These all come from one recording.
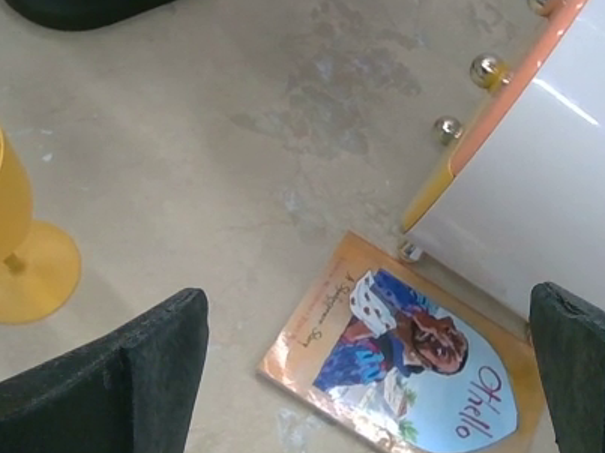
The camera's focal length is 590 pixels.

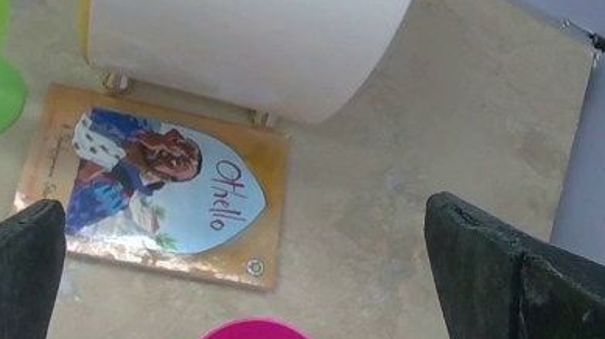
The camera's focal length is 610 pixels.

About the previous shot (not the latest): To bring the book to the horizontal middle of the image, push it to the left.
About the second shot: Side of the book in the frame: left.
